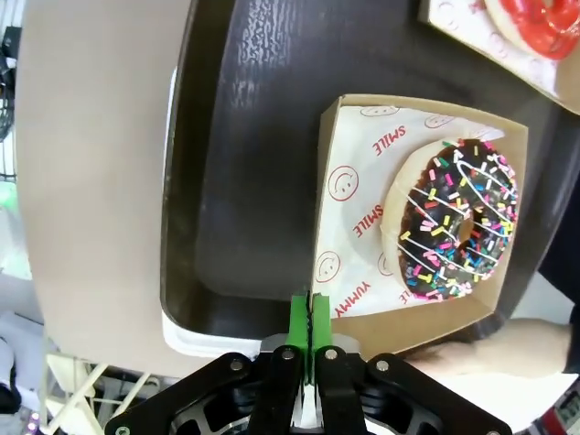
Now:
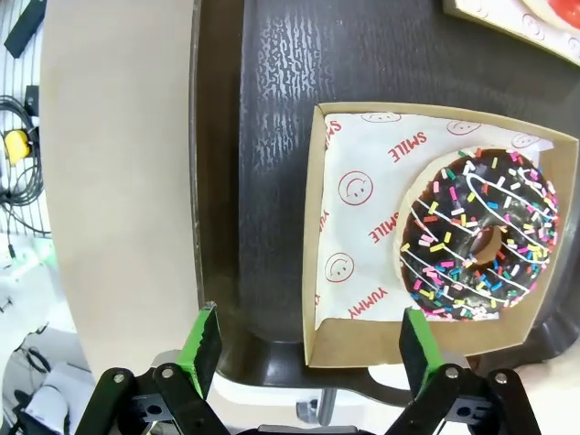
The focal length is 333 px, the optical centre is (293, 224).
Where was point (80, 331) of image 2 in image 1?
[35, 275]
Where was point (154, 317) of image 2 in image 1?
[109, 263]
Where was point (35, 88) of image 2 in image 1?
[15, 29]
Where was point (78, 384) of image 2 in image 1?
[24, 334]
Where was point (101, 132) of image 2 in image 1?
[77, 77]
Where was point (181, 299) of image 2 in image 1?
[137, 246]
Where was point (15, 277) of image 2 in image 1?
out of view
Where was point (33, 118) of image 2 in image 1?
[9, 59]
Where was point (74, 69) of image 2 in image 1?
[59, 14]
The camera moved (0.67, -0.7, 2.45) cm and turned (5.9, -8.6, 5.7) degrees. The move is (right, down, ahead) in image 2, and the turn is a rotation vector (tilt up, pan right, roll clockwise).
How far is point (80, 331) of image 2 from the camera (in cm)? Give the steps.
In image 1: (35, 275)
Lens distortion: too large to triangulate
Depth by eye ~ 46.6 cm
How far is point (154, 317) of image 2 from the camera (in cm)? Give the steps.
In image 1: (109, 263)
Lens distortion: too large to triangulate
Depth by eye ~ 45.2 cm
